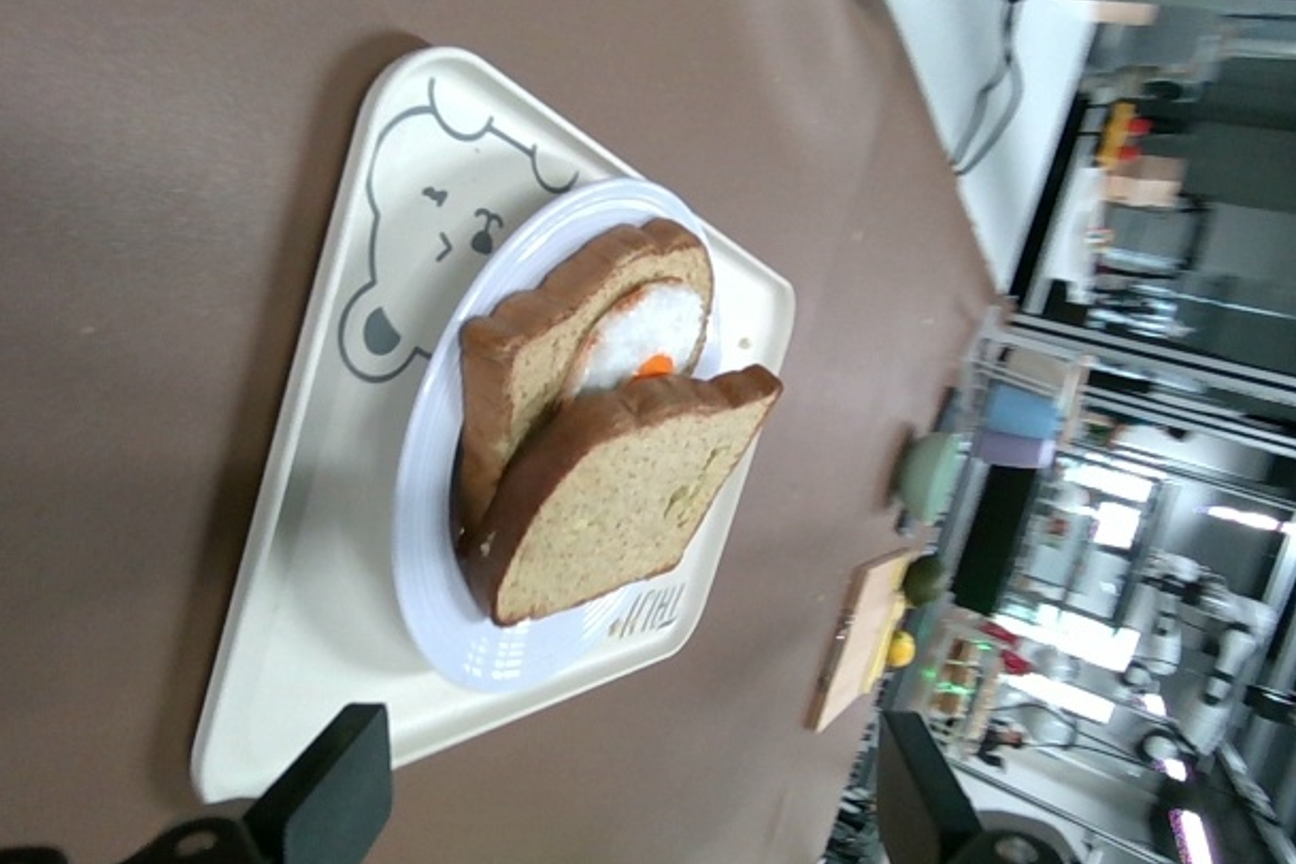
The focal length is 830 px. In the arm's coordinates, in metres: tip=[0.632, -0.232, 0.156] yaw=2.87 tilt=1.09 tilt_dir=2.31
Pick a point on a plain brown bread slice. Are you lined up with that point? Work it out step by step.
Plain brown bread slice: at (522, 345)
Spot straight below the gripper: (177, 504)
Error right in the image: about 0.091 m
Error up in the image: about 0.024 m
Image right, in the arm's axes = (cos(yaw), sin(yaw)) = (cos(2.87), sin(2.87)) = (-0.963, 0.268)
Image up, in the arm's axes = (-sin(yaw), cos(yaw)) = (-0.268, -0.963)
Move = error right * image right + error up * image up = 0.091 * (-0.963, 0.268) + 0.024 * (-0.268, -0.963) = (-0.094, 0.001) m
Target = tip + move = (0.632, -0.232) + (-0.094, 0.001) = (0.538, -0.231) m
Distance to move = sqrt((-0.094)^2 + 0.001^2) = 0.094 m
Lined up (within 0.02 m)? 0.094 >= 0.02, so no
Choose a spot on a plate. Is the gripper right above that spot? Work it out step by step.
Plate: at (479, 654)
Spot straight below the gripper: (177, 504)
Error right in the image: about 0.073 m
Error up in the image: about -0.116 m
Image right, in the arm's axes = (cos(yaw), sin(yaw)) = (cos(2.87), sin(2.87)) = (-0.963, 0.268)
Image up, in the arm's axes = (-sin(yaw), cos(yaw)) = (-0.268, -0.963)
Move = error right * image right + error up * image up = 0.073 * (-0.963, 0.268) + (-0.116) * (-0.268, -0.963) = (-0.039, 0.131) m
Target = tip + move = (0.632, -0.232) + (-0.039, 0.131) = (0.593, -0.101) m
Distance to move = sqrt((-0.039)^2 + 0.131^2) = 0.137 m
Lined up (within 0.02 m)? 0.137 >= 0.02, so no
